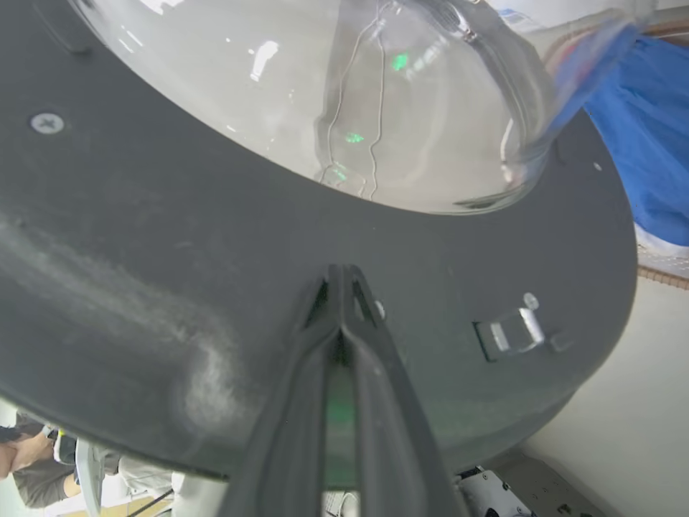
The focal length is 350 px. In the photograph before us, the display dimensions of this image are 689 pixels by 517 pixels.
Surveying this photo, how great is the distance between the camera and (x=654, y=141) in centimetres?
36.5

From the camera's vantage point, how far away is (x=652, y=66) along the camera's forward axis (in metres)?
0.342

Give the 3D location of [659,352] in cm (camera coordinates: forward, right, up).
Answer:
(46.1, 41.1, -12.2)

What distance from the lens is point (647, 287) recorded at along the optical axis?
0.478 metres

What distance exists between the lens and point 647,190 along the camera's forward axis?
386 mm

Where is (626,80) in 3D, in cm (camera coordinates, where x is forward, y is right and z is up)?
(36.4, 29.4, 18.5)

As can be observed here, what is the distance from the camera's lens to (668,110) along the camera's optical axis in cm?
34.6

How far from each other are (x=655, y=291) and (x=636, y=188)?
6.67 inches

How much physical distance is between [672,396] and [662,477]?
4.31 inches

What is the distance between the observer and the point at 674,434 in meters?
0.445

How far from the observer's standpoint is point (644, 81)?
1.158 ft

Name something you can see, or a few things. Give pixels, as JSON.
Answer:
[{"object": "metal latch hook", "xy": [514, 334]}]

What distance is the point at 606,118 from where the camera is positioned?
0.387 metres

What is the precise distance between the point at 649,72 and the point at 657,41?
2.8 centimetres
